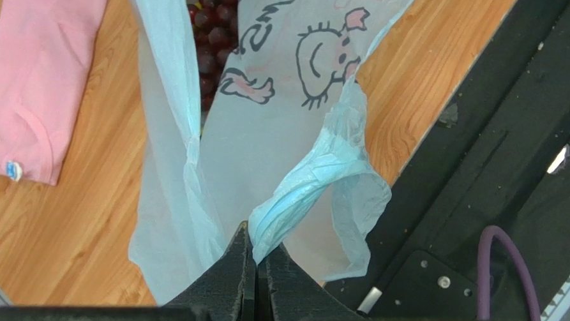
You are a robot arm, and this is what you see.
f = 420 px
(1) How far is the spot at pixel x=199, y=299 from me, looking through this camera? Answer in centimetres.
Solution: About 8.1cm.
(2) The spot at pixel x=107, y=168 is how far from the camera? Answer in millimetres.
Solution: About 493mm.
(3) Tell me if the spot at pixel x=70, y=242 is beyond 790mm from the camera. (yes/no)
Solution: No
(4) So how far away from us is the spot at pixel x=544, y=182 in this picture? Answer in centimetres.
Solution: Depth: 35.4cm.
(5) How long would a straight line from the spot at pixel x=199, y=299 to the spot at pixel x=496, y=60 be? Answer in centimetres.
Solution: Estimated: 39.0cm.
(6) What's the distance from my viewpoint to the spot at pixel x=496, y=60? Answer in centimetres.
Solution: The camera is 38.9cm from the spot at pixel x=496, y=60.
